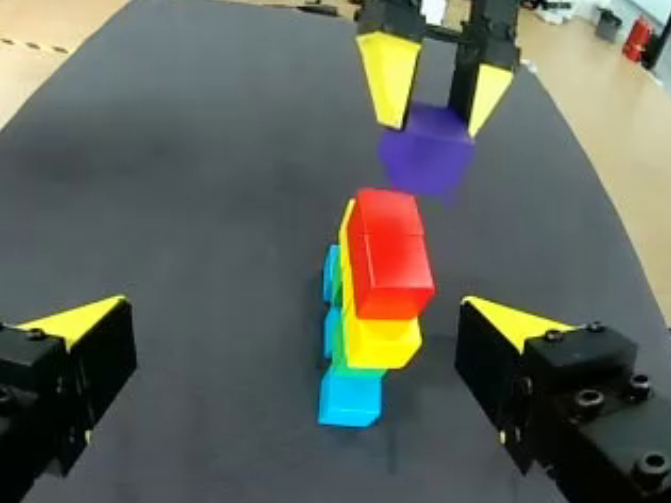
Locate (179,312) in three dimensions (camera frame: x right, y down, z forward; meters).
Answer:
(-0.103, 0.044, 0.290)

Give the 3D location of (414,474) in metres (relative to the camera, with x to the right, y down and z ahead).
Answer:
(0.048, 0.139, 0.250)

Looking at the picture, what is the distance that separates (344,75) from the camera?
0.53m

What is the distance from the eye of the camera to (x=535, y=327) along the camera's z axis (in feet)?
0.30

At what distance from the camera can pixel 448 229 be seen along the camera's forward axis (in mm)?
391

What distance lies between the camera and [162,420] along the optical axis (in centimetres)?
24.2

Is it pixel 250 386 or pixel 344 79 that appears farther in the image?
pixel 344 79

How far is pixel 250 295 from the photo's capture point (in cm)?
31.0

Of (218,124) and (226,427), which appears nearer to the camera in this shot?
(226,427)

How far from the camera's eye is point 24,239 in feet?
0.94

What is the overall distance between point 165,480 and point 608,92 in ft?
10.69

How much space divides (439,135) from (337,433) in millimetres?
184

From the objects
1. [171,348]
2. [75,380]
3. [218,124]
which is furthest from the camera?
[218,124]

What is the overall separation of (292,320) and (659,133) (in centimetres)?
304.6

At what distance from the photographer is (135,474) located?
0.711ft

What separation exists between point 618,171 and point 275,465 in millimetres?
2281

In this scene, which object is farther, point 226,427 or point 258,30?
point 258,30

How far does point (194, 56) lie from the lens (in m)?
0.49

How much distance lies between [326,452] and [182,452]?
83mm

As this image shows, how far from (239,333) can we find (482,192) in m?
0.27

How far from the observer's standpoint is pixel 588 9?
363.7 centimetres

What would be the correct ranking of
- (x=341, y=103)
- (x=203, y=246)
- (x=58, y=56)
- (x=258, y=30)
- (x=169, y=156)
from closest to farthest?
(x=203, y=246), (x=169, y=156), (x=341, y=103), (x=258, y=30), (x=58, y=56)

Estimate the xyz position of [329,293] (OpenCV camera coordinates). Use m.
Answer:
(-0.004, 0.029, 0.315)
